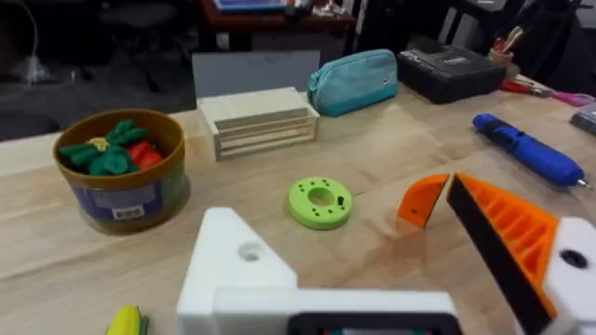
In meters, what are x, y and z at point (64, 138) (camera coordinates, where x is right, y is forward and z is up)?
(-0.267, 0.393, 0.038)

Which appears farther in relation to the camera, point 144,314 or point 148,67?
point 148,67

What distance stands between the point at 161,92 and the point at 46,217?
2172mm

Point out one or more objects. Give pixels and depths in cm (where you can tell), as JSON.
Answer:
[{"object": "flat green ring disc", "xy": [318, 204]}, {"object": "bucket", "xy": [122, 167], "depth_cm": 37.2}, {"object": "yellow-green vegetable", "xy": [126, 320], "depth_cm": 30.9}, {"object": "blue screwdriver", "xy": [526, 150], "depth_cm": 59.4}, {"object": "bare holder", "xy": [234, 271]}]

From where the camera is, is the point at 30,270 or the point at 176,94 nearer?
the point at 30,270

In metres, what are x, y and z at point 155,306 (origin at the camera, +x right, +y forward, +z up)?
(-0.144, 0.350, -0.140)

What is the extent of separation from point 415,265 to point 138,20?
2341 mm

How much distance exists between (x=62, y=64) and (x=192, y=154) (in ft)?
8.925

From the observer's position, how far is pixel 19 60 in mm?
2489

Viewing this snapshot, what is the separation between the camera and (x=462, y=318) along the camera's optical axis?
1.213 feet

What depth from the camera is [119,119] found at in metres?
0.442

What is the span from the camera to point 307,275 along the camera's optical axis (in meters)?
0.394

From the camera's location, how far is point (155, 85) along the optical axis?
239.4cm

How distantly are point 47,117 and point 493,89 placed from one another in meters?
1.422

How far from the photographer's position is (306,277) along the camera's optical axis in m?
0.392

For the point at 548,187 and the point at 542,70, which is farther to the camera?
the point at 542,70

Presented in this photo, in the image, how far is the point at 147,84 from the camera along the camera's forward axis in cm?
247.0

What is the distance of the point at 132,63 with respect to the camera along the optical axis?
2705 millimetres
